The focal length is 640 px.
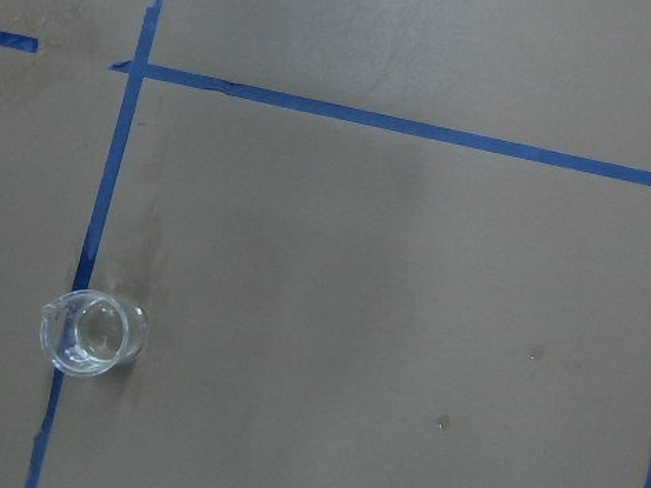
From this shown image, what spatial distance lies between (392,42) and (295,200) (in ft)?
0.436

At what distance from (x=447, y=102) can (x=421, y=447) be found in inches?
9.32

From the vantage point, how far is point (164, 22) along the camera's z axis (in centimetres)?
44.3

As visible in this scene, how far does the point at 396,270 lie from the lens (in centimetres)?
43.6

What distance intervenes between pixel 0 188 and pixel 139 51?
13.2 cm

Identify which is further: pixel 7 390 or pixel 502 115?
pixel 502 115

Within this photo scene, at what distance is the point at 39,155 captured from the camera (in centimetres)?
43.0

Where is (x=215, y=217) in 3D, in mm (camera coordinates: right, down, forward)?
(-75, -18, 432)

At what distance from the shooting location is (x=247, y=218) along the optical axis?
1.422 ft

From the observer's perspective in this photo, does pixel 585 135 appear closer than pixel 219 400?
No

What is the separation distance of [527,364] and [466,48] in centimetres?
22.4

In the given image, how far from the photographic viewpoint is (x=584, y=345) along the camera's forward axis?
0.438 metres

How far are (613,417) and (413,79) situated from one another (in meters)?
0.269

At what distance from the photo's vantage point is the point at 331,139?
44.2cm

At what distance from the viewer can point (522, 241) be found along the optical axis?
17.42 inches

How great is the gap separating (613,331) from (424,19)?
254 millimetres

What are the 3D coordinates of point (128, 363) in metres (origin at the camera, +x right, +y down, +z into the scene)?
(-0.130, 0.079, 0.421)

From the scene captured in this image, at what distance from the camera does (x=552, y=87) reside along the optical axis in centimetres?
45.4

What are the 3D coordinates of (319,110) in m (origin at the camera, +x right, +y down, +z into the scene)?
(-0.004, -0.093, 0.443)

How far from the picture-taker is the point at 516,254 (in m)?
0.441

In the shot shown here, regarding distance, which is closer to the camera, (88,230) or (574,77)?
(88,230)
